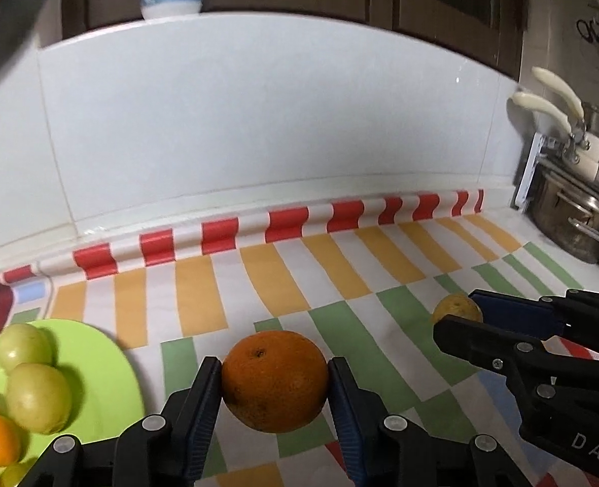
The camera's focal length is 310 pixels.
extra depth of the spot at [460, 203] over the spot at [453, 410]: 26.0 cm
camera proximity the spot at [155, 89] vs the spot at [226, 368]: the spot at [226, 368]
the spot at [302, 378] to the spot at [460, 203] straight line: 44.2 cm
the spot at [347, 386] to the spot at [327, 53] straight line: 30.9 cm
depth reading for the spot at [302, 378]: 9.8 cm
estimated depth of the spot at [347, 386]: 9.2 cm
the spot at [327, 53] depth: 28.0 cm
